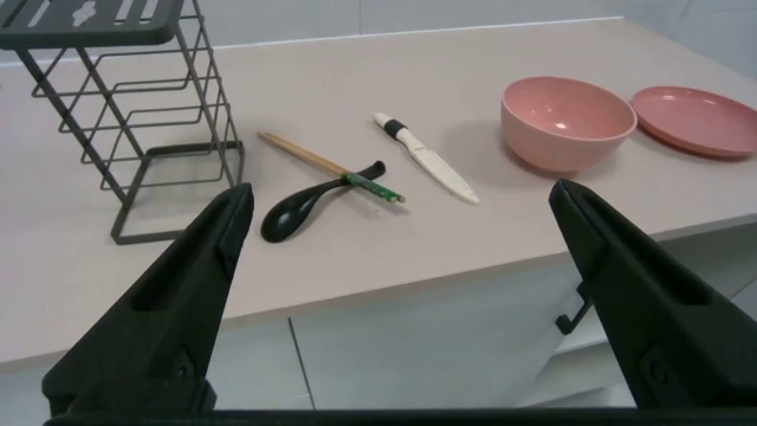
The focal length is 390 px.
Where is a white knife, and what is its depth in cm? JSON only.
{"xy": [424, 155], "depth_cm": 47.2}
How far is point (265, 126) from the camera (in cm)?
53.2
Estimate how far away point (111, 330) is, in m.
0.072
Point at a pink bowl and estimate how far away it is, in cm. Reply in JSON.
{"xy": [569, 122], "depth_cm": 50.1}
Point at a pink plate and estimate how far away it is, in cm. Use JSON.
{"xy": [694, 118], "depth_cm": 57.0}
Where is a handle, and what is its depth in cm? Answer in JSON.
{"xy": [565, 324], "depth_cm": 52.1}
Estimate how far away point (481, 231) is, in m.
0.393
